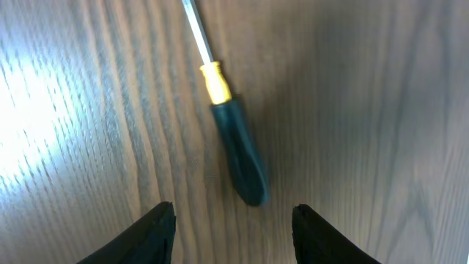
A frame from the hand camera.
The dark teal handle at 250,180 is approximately 0.8in in width.
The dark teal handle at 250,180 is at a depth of 7.0in.
